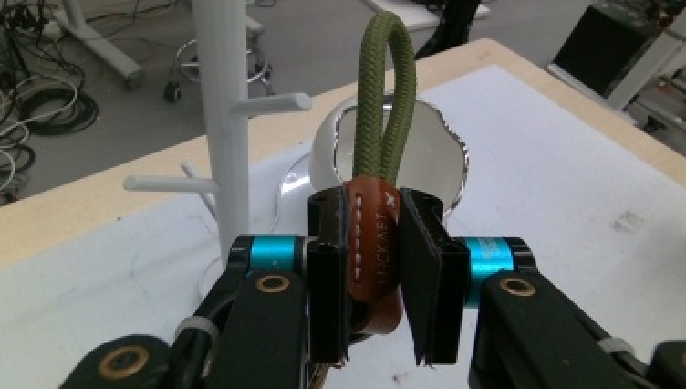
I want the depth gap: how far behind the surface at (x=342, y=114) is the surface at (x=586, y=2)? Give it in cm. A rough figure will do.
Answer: Approximately 262 cm.
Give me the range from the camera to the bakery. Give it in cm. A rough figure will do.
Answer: Not in view.
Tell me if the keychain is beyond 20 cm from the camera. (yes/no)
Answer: No.
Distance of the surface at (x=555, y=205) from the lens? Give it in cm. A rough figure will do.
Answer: Approximately 46 cm.
